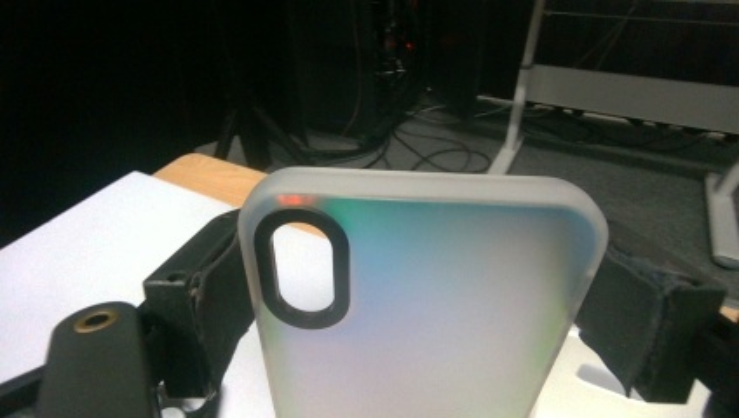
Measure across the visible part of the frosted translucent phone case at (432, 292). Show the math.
Real size ≈ 6.6 cm
Edges: (250, 292), (586, 292)
Size in pixels = 586 − 250 = 336 px
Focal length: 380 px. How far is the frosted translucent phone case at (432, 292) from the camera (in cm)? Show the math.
Depth = focal length × real size / size in pixels = 380 × 6.6 / 336 = 7.5 cm
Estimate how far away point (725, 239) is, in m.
1.183
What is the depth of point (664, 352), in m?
0.065
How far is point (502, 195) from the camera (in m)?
0.065
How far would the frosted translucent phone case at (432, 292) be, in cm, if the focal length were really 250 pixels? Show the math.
Depth = focal length × real size / size in pixels = 250 × 6.6 / 336 = 4.9 cm
